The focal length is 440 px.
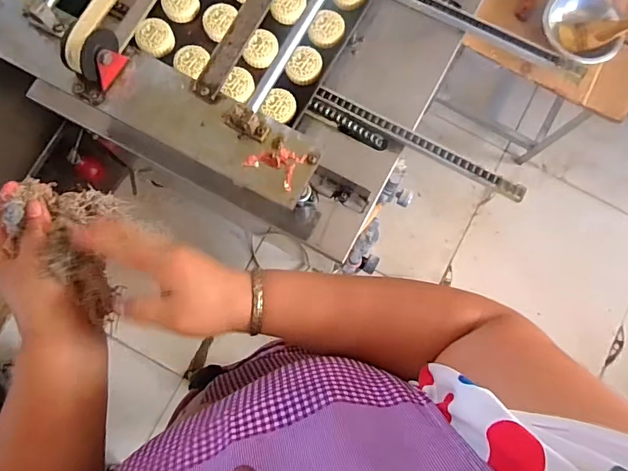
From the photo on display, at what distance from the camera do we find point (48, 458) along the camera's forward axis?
356 millimetres

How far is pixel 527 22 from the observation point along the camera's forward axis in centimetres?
104.3

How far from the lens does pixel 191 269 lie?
0.36m

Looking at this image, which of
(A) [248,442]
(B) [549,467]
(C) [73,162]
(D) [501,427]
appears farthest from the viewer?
(C) [73,162]

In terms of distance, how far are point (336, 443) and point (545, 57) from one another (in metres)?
0.91

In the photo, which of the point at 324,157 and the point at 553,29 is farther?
the point at 553,29

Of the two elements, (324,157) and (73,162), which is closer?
(324,157)

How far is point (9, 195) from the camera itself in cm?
40.0

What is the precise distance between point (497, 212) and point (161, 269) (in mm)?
1377

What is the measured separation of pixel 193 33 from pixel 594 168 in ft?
4.64

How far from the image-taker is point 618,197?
1582 mm

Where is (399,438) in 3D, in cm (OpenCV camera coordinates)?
(5.0, 12.0, 26.3)

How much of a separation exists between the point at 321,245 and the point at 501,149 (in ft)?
2.54

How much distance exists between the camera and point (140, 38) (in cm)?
85.5

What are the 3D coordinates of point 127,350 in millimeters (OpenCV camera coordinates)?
(-565, 350, 1350)

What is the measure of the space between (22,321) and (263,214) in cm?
53.3

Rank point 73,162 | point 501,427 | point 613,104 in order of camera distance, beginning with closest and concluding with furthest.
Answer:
1. point 501,427
2. point 613,104
3. point 73,162

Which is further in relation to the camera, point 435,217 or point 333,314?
point 435,217

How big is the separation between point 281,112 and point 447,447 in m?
0.69

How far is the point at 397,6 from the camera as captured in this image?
0.91 meters

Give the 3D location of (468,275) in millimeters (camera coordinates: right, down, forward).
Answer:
(522, 133, 1499)

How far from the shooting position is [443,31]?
0.90 metres

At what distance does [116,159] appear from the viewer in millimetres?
1432
